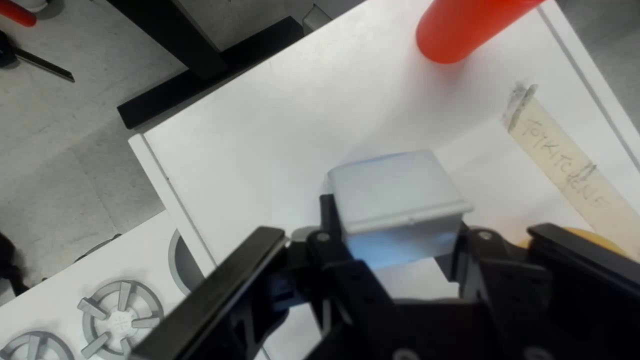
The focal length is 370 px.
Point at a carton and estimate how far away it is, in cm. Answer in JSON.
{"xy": [400, 195], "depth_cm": 13.5}
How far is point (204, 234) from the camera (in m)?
0.222
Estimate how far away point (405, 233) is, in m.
0.131
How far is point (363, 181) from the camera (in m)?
0.143
